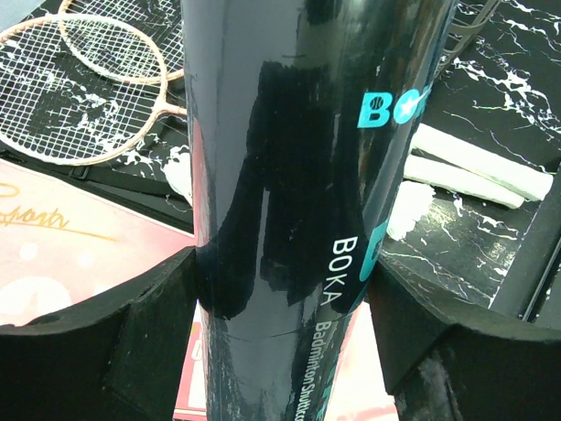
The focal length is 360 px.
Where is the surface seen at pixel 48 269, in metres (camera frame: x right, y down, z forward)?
(-0.244, 0.062, 0.376)

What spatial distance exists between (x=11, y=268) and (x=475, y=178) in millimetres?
504

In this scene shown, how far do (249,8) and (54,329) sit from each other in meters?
0.071

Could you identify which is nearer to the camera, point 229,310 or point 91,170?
point 229,310

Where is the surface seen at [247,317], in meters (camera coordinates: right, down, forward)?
(-0.011, 0.035, 0.118)

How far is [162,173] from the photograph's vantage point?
421mm

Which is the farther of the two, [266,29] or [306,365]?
[306,365]

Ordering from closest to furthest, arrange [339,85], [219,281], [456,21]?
[339,85]
[219,281]
[456,21]

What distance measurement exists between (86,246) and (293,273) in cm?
35.0

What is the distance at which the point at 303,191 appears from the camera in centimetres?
9.1

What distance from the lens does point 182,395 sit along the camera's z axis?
330 millimetres

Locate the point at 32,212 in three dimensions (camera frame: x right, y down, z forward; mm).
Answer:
(-274, 3, 394)

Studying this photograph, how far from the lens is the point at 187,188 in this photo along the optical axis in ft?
1.241

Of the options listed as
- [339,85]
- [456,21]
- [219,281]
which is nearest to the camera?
[339,85]

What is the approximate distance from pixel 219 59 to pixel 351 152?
0.123 feet

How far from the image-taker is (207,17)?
0.079 meters

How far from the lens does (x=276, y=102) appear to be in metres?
0.080

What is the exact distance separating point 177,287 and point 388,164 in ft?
0.251

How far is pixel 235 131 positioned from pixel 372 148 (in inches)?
1.33

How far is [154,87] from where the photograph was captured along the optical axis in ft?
1.470

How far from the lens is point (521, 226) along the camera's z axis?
1.284ft

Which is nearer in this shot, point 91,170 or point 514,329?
point 514,329

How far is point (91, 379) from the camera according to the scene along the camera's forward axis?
0.067 metres
